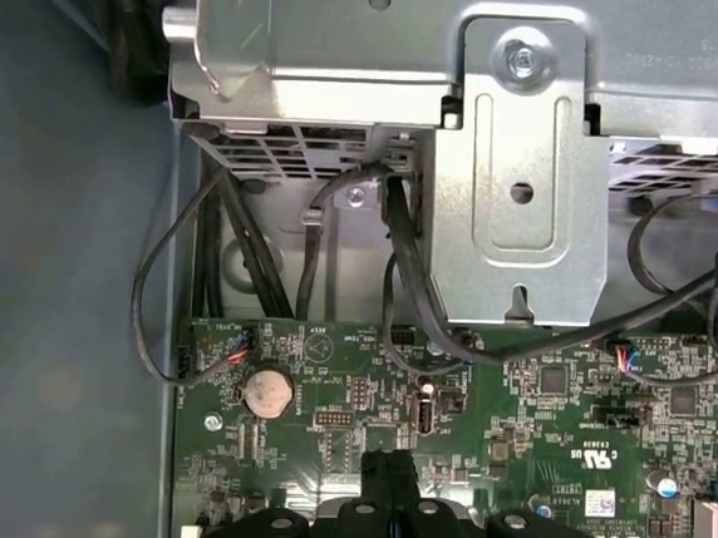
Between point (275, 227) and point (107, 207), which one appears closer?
point (107, 207)

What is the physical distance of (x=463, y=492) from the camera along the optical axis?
0.706ft

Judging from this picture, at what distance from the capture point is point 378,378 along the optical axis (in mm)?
215

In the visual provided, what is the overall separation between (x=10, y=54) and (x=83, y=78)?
3.0cm

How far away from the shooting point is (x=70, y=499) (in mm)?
138

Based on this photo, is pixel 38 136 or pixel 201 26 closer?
pixel 201 26

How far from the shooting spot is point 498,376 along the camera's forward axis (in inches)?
8.51

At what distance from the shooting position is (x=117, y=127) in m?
0.157

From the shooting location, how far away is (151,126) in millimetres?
182

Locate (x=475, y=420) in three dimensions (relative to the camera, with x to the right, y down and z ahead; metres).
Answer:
(0.050, 0.066, 0.216)

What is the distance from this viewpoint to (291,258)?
0.232m

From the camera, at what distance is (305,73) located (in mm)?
134

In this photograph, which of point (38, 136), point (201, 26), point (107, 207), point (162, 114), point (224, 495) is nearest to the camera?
point (201, 26)

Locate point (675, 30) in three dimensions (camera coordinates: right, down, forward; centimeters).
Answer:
(8.8, -6.6, 13.6)

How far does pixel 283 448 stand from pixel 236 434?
2.1cm

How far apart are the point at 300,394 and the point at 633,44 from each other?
172 mm

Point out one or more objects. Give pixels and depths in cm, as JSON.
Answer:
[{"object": "folded metal bracket", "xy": [522, 196], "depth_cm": 13.6}]

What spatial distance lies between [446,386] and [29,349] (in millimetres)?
155
